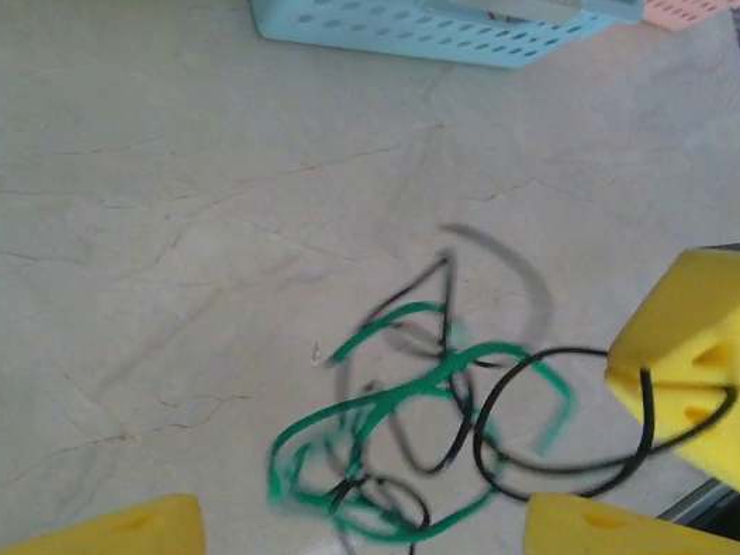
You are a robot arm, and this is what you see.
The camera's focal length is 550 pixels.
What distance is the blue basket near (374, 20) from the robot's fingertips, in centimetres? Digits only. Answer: 24.1
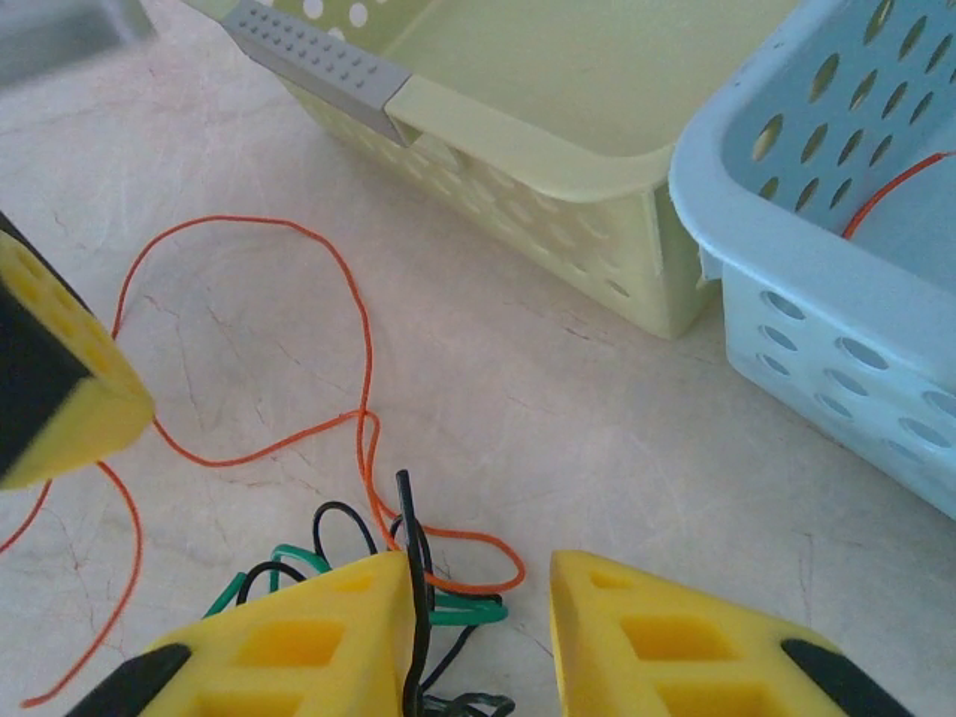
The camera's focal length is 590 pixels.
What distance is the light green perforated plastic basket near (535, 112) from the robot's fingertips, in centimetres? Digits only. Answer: 18.3
